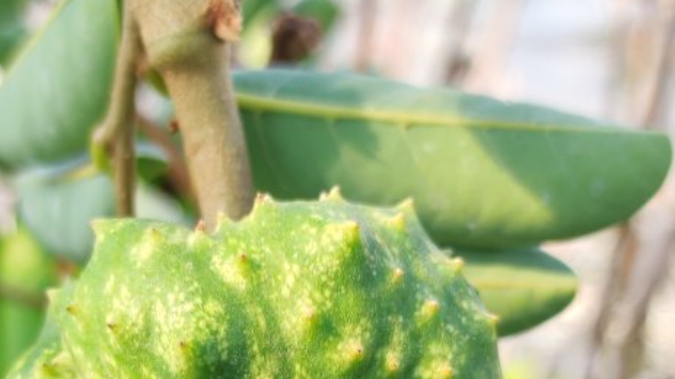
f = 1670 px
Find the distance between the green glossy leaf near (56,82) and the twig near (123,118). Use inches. Roughly 1.5 inches in a straight line.
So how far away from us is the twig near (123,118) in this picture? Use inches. 13.8 inches.
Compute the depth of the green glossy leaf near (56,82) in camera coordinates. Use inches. Roughly 14.9 inches.
